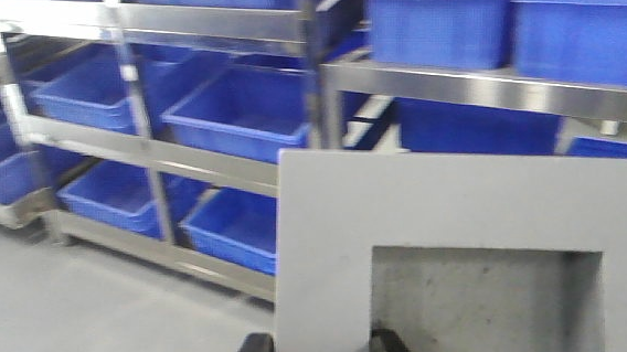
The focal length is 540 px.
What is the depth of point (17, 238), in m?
2.424
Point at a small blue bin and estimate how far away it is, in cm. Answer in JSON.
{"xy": [246, 113], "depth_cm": 189.9}
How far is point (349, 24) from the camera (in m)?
1.425
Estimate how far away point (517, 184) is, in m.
0.116
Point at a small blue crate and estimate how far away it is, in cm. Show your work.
Position in the image: (437, 29)
Endpoints: (371, 30), (510, 30)
Size in pixels = 510 - 371 = 139 px
Physical size ≈ 32.0 cm
Depth = focal length · physical size / size in pixels = 540 · 32.0 / 139 = 124.3 cm
